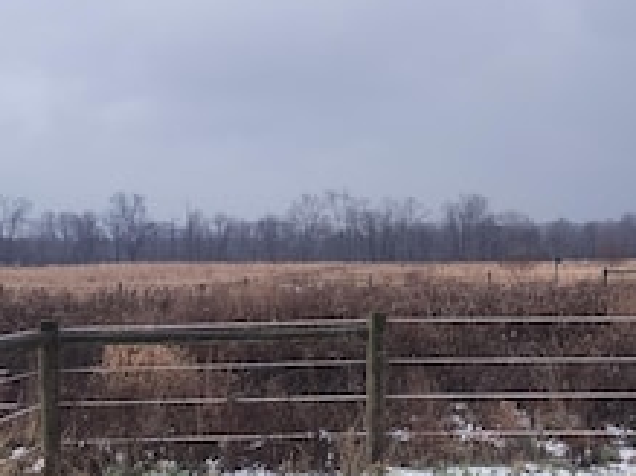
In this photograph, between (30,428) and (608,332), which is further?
(608,332)

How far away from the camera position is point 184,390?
1047cm

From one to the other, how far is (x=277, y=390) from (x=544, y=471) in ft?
14.4

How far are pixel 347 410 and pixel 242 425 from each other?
114cm

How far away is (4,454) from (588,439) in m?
4.71

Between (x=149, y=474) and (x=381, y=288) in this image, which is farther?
(x=381, y=288)

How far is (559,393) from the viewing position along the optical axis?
33.6ft

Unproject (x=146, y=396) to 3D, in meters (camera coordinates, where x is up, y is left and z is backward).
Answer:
(-1.54, 1.62, -10.43)

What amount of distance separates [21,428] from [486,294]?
10135mm

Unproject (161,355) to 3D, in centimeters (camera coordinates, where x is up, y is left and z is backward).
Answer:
(-127, 163, -1152)

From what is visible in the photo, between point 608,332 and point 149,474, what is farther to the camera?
point 608,332

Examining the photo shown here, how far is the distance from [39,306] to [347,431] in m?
14.1

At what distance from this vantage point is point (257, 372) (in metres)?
12.1

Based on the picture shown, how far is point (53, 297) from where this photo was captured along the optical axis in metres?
26.0

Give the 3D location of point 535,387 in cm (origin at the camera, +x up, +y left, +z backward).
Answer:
(-166, -242, -1145)

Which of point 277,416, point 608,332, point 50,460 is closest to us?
point 50,460

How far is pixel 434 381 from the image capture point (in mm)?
12178

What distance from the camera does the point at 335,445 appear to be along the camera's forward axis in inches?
344

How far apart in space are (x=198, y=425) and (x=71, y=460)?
4.28 ft

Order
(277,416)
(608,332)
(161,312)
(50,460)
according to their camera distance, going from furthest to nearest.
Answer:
(161,312), (608,332), (277,416), (50,460)

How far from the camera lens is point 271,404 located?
31.2 ft

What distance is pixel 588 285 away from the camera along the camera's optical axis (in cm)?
1964

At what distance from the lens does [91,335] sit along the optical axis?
27.0 feet
